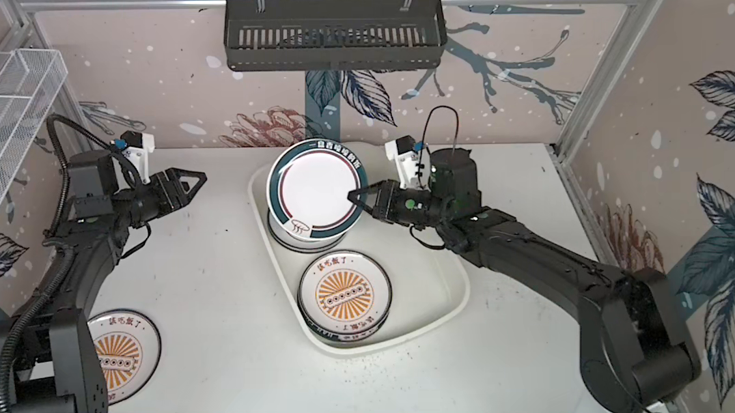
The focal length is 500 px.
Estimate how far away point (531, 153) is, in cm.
122.1
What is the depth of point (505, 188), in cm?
117.1
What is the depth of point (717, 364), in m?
0.810
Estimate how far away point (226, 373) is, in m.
0.884
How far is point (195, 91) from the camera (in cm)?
114.5
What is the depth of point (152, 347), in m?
0.912
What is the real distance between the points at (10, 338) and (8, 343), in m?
0.006
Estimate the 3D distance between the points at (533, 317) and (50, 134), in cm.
88.1
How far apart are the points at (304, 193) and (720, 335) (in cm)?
71.5
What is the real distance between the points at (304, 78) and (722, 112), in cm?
75.1
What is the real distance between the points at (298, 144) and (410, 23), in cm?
32.9
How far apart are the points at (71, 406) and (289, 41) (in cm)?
82.7
